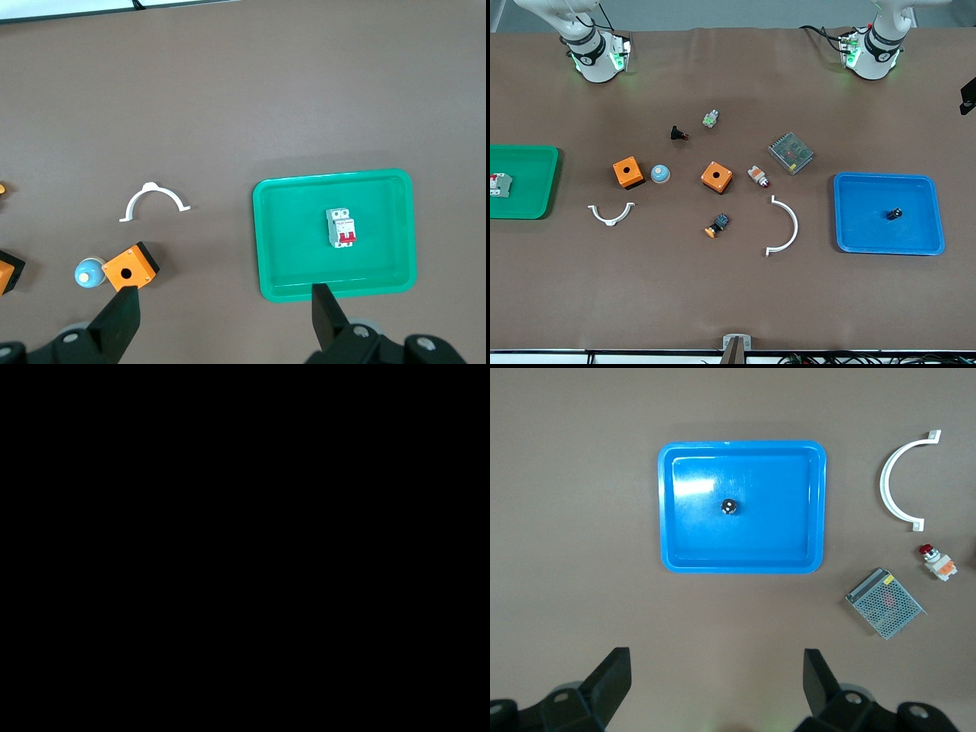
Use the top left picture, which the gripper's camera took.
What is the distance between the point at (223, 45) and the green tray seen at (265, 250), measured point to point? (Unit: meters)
0.446m.
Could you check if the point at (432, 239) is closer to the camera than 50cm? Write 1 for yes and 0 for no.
0
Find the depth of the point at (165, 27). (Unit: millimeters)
615mm.
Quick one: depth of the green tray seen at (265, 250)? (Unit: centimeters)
63.0cm.
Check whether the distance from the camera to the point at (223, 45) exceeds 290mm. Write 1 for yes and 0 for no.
1
